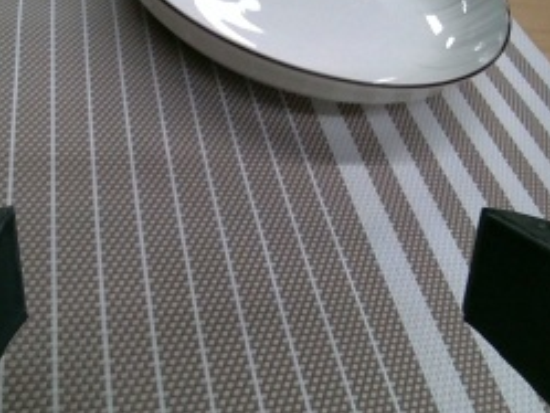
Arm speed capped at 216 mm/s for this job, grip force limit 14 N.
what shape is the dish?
The visible part has a curved, rounded rim, but the rest is cut off by the frame.
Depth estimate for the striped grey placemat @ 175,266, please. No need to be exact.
Around 141 mm
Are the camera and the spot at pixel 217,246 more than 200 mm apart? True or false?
False
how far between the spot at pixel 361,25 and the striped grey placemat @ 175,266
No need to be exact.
Around 166 mm
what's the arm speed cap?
216 mm/s
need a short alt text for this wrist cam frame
A glossy white dish with a dark rim sits on a striped placemat, with two dark gripper fingers at the sides.
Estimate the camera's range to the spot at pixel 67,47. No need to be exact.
Around 177 mm
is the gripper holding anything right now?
No, there's nothing between the fingers.
